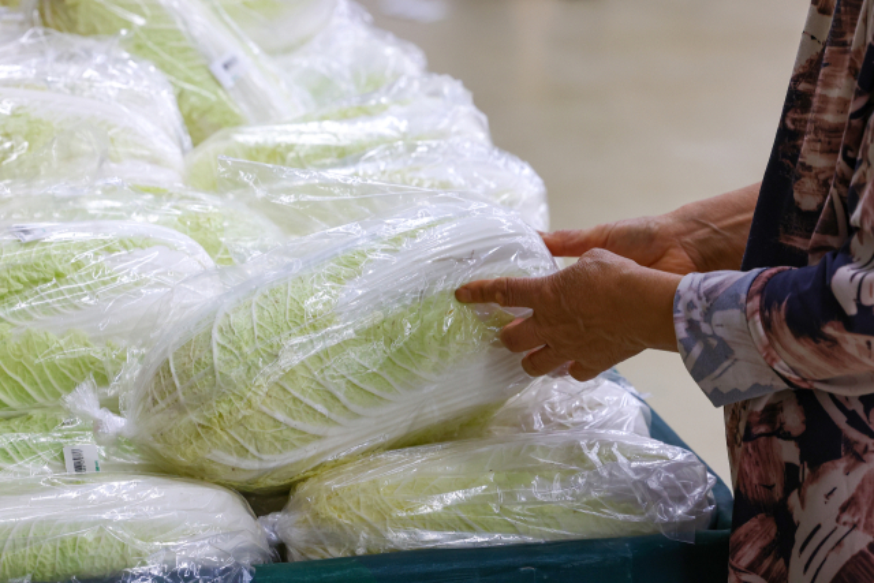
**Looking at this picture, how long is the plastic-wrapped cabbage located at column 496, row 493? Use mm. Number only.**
330

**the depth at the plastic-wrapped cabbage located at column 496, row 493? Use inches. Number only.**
32.6

